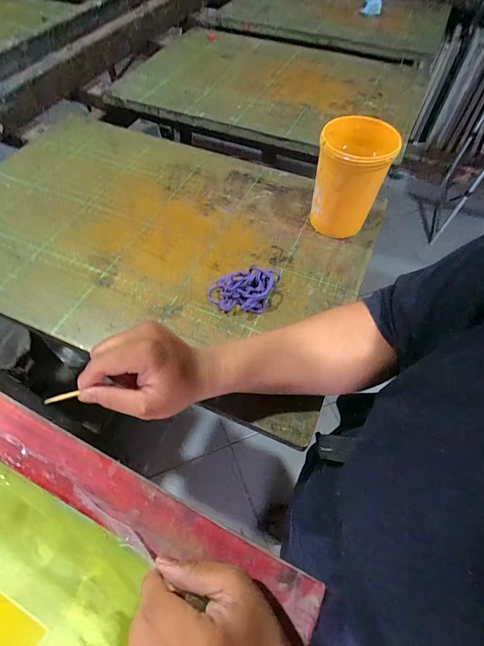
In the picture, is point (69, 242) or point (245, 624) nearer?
point (245, 624)

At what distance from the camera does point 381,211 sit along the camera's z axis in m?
0.52

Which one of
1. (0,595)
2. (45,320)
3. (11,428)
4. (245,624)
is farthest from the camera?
(45,320)

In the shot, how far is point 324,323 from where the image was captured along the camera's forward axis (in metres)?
0.33

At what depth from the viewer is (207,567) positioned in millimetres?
221

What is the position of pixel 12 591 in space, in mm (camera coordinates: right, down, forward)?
(-157, 183, 231)

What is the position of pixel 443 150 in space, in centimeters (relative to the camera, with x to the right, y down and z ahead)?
(128.6, -109.8, 215.8)

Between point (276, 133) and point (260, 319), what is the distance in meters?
0.42

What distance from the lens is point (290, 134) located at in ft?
2.02

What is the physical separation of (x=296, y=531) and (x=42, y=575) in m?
0.24

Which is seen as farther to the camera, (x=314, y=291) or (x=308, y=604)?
(x=314, y=291)

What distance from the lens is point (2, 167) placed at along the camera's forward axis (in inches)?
22.13

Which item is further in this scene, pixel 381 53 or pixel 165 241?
pixel 381 53

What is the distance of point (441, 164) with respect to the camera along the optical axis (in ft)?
7.24

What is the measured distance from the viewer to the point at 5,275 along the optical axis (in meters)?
0.44

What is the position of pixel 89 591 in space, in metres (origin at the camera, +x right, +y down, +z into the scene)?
(-0.105, 0.186, 0.235)

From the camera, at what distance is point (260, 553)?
0.26 meters

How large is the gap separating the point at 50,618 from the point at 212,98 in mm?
827

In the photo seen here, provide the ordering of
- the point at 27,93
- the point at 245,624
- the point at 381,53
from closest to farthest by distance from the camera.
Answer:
the point at 245,624, the point at 27,93, the point at 381,53

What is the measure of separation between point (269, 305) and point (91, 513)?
0.27m

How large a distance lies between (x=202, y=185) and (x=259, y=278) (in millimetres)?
229

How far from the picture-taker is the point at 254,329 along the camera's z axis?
1.289 feet

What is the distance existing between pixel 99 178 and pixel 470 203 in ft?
7.61
